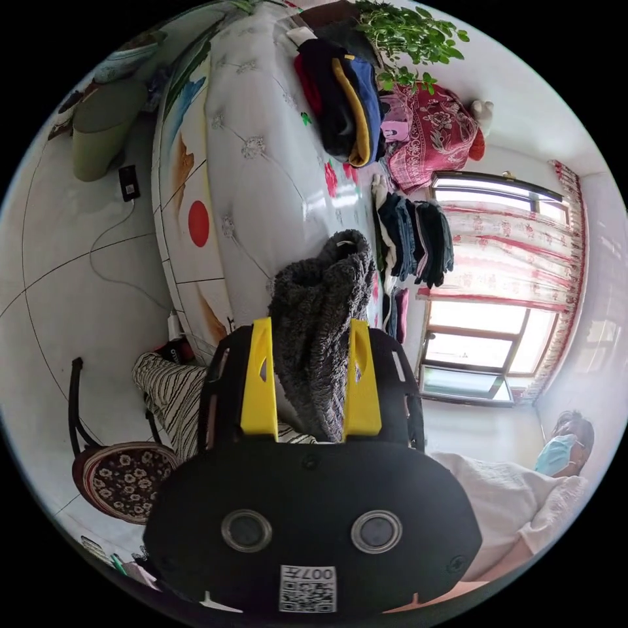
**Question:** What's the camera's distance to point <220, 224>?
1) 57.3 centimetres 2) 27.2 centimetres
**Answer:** 2

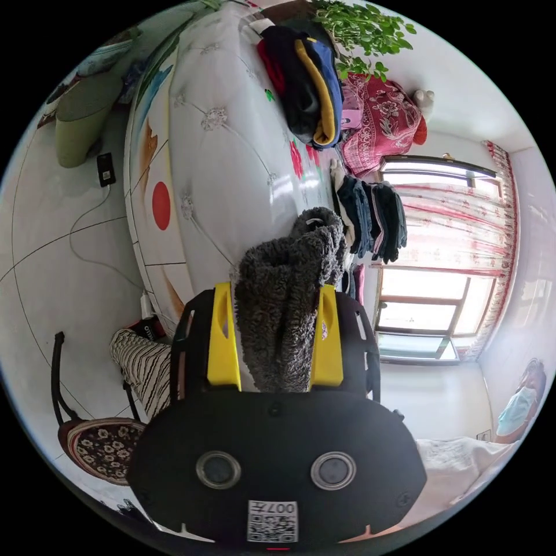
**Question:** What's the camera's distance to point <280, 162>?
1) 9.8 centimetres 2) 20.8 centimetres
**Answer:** 2

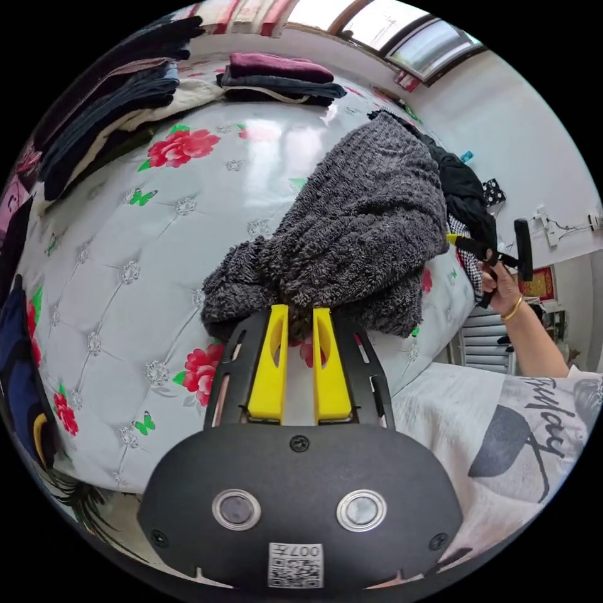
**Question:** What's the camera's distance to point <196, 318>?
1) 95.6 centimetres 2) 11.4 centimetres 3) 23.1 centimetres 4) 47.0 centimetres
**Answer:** 3

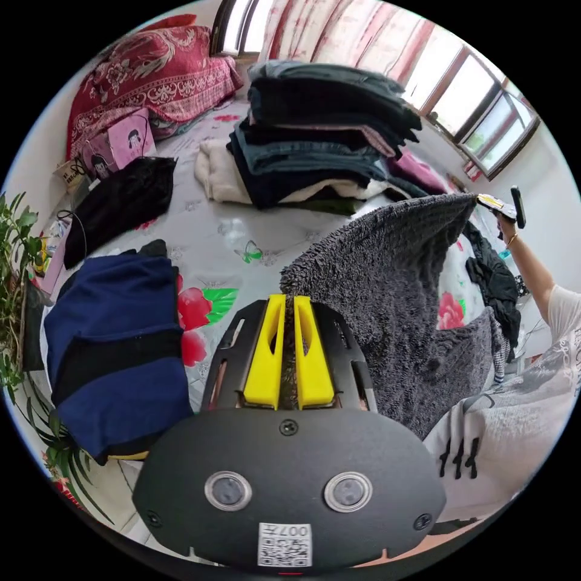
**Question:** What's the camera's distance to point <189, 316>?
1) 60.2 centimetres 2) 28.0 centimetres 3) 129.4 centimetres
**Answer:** 2

